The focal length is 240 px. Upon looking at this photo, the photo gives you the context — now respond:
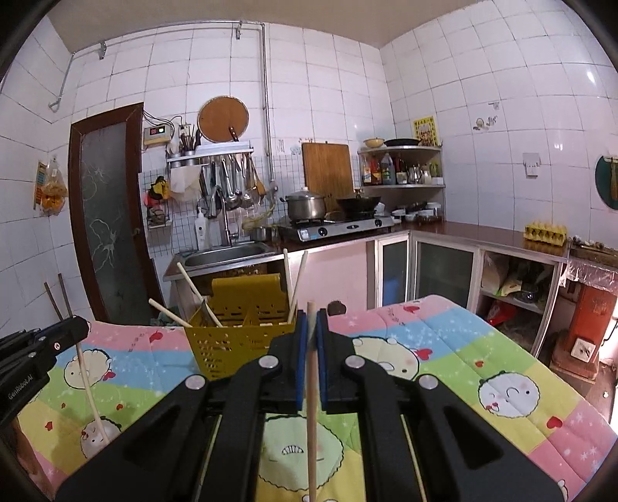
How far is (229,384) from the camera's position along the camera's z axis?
0.208 feet

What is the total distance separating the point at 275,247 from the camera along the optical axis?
130.8cm

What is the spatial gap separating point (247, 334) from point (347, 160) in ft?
6.176

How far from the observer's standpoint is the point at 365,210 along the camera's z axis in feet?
5.120

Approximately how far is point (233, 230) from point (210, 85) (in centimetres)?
112.5

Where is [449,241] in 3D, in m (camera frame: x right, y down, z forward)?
(0.846, -0.073, 1.262)

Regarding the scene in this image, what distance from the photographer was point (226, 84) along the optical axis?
4.464 feet

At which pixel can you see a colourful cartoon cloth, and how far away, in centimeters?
[443,359], 31.2 centimeters

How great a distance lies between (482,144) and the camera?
1326 mm

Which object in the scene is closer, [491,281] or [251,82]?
[491,281]

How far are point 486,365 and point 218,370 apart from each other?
40.2cm

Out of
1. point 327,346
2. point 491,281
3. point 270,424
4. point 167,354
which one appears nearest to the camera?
point 327,346

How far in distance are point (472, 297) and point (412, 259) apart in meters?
0.524

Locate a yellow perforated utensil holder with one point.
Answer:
(241, 340)

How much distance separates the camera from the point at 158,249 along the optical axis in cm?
139.3

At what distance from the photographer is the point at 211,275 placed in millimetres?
1117

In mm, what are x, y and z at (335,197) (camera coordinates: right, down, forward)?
(197, -423, 1769)

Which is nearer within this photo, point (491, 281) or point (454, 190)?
point (491, 281)

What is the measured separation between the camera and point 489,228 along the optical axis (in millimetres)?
1393
